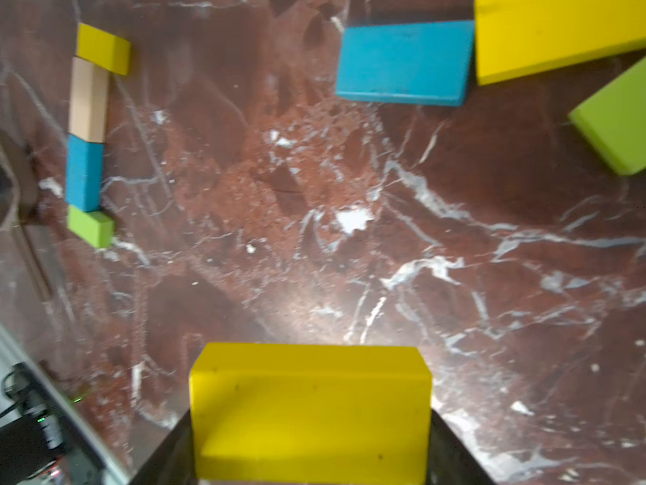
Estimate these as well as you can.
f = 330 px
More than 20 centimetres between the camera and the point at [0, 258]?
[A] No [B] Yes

B

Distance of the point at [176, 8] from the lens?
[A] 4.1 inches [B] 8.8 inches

B

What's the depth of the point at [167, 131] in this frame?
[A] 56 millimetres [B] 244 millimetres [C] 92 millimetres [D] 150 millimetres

B

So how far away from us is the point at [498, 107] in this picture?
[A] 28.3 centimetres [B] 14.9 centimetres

B

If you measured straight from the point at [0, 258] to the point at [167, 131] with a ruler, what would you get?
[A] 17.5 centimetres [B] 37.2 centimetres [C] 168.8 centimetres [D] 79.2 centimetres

B

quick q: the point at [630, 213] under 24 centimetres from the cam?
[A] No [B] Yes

B

